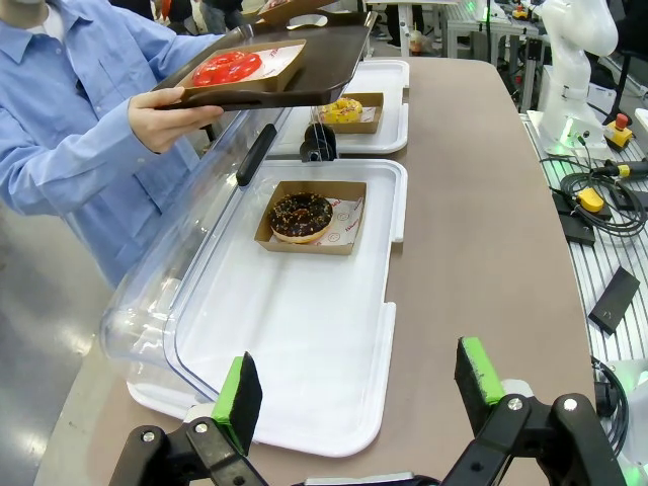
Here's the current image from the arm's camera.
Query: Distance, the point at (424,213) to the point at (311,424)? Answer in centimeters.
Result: I get 34 cm.
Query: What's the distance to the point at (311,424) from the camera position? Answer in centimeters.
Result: About 35 cm from the camera.
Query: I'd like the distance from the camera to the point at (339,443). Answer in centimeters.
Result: It's roughly 32 cm from the lens.
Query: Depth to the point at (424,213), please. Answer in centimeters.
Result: About 54 cm from the camera.
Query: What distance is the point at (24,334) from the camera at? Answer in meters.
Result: It's 1.58 m away.
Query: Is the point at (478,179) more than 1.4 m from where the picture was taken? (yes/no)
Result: no
